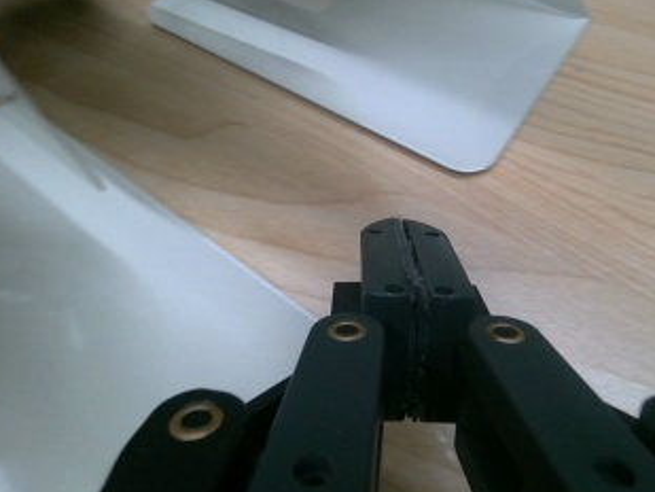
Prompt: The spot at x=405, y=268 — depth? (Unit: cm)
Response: 8.2

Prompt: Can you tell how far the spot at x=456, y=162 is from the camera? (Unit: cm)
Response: 12.8

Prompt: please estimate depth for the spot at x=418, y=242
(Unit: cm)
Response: 8.9

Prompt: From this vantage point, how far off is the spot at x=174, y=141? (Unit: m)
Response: 0.143

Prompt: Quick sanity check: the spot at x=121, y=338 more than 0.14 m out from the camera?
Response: no

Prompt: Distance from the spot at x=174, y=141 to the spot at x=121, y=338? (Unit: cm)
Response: 6.1

